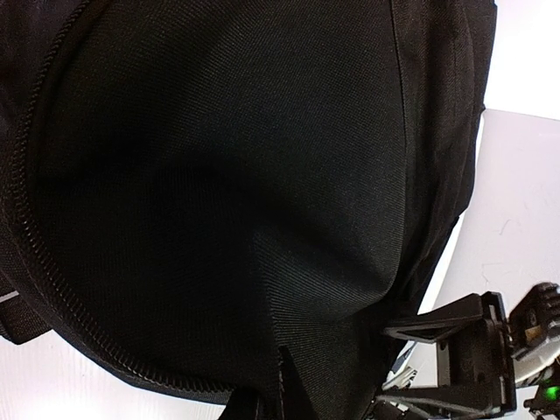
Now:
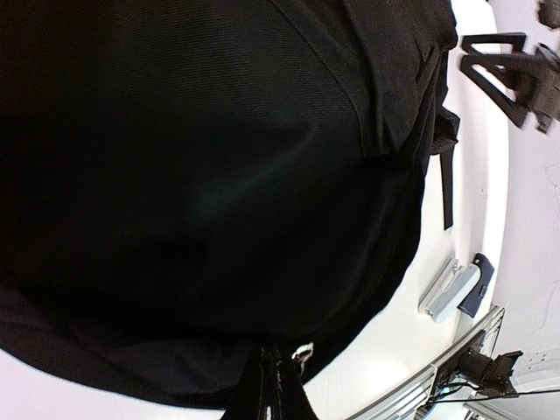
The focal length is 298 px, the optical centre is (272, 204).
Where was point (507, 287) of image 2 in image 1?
[424, 354]
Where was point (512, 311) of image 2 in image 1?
[423, 374]
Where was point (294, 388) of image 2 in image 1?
on the gripper
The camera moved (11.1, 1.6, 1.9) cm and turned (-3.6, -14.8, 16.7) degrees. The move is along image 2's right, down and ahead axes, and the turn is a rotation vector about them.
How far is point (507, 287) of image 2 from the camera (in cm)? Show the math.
In image 1: (424, 354)
Lens distortion: too large to triangulate
Depth ~ 52.7 cm
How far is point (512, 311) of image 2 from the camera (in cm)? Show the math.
In image 1: (423, 374)
Lens distortion: too large to triangulate
Depth ~ 51.4 cm
